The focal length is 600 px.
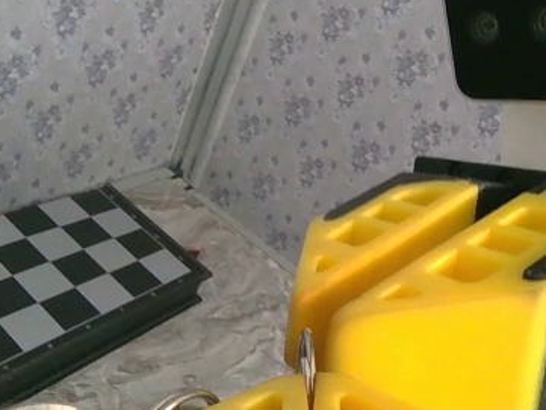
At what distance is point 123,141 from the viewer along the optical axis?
0.81m

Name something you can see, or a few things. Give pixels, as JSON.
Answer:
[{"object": "keyring", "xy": [306, 357]}]

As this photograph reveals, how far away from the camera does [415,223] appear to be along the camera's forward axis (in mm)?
130

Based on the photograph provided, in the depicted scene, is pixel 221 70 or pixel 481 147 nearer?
pixel 481 147

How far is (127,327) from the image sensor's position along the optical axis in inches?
23.08

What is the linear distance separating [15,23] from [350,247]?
549mm

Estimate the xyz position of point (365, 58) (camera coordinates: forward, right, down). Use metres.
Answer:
(0.737, 0.117, -0.185)

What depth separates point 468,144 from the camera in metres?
0.69

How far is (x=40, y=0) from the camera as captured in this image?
575mm

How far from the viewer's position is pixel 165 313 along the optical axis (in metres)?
0.63

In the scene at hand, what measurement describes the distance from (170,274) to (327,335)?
53.9 centimetres

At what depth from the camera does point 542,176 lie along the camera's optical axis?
15.1 centimetres

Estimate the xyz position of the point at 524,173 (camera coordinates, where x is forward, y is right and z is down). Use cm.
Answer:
(15.6, 6.8, -0.9)

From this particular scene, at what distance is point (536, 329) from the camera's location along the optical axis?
97 mm

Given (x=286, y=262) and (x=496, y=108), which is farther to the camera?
(x=286, y=262)

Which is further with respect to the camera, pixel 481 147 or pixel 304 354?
pixel 481 147

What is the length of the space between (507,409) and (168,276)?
1.824 ft

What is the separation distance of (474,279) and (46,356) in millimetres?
469
